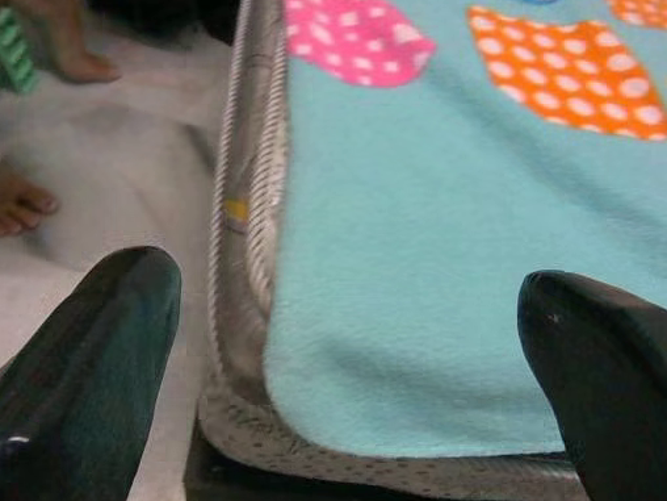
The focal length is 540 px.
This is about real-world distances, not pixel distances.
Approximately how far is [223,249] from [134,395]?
9.02 inches

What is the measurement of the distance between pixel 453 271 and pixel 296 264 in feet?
0.269

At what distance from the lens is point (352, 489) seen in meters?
0.408

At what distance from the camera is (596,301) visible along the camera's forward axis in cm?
8.1

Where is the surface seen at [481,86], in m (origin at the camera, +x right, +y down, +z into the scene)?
(0.104, -0.115, 0.379)

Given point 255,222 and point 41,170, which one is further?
point 41,170

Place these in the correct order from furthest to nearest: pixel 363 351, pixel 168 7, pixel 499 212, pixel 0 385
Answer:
pixel 168 7, pixel 499 212, pixel 363 351, pixel 0 385

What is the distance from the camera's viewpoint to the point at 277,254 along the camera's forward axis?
0.259 m

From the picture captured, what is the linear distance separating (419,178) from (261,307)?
12.1 centimetres

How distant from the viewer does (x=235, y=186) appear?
319 mm

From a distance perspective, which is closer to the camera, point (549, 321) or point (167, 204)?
point (549, 321)

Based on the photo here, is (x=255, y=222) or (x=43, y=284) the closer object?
(x=255, y=222)

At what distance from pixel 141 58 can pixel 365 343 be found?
0.854m

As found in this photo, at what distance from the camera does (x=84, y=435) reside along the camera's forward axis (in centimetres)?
6.2

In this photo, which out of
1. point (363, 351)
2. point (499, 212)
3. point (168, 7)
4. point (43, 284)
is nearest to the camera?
point (363, 351)

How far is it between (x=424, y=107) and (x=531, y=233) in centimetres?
10.8

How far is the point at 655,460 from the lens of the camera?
0.216ft

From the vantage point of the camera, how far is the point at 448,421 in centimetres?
25.4

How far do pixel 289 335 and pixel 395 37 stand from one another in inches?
9.94

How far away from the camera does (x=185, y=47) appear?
96.3cm

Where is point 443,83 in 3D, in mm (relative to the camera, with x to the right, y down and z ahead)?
(75, -115, 370)

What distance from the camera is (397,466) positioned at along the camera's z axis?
0.334 m

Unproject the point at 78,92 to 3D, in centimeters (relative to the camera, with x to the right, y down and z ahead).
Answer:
(-41.8, -25.8, 86.0)
